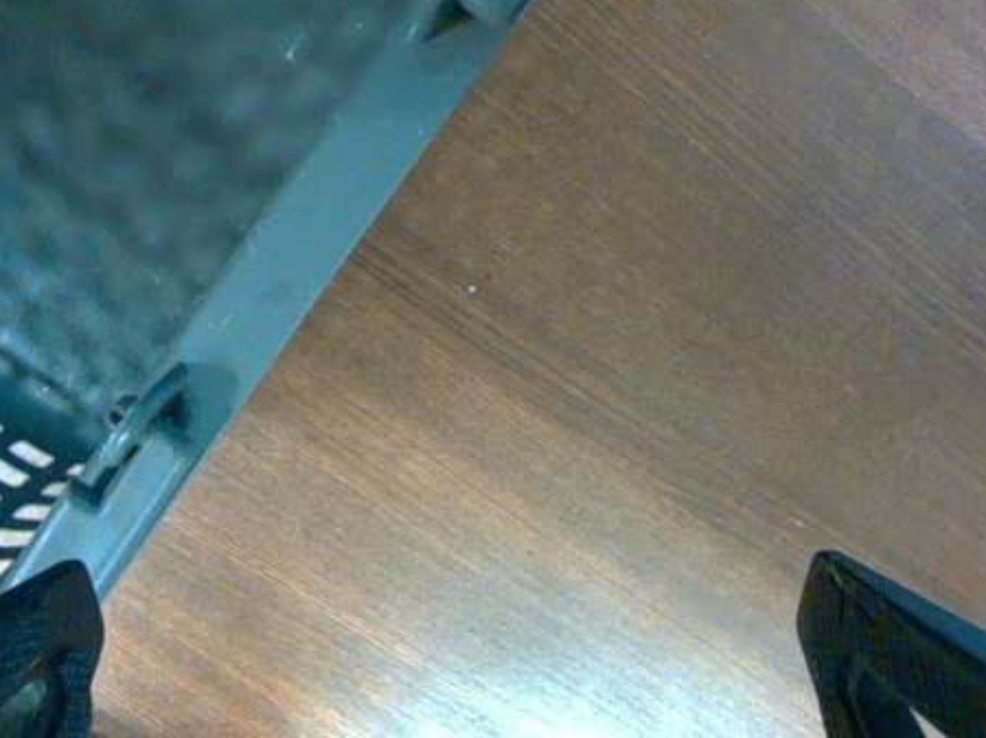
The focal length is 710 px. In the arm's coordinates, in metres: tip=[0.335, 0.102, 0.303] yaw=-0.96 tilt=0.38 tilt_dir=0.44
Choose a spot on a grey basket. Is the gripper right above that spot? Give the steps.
Grey basket: pixel (90, 143)
Going straight down, the gripper lands at: (416, 360)
Offset right in the picture ~ -0.165 m
Offset up in the picture ~ 0.113 m
Picture right, in the arm's axes = (cos(yaw), sin(yaw)) = (cos(-0.96), sin(-0.96)) = (0.574, -0.819)
Picture up, in the arm's axes = (-sin(yaw), cos(yaw)) = (0.819, 0.574)
Move = offset right * picture right + offset up * picture up = -0.165 * (0.574, -0.819) + 0.113 * (0.819, 0.574) = (-0.002, 0.200) m
Target = tip + move = (0.335, 0.102) + (-0.002, 0.200) = (0.333, 0.302) m
Distance to move = sqrt((-0.002)**2 + 0.200**2) = 0.200 m
Lined up (within 0.02 m)? 0.200 >= 0.02, so no
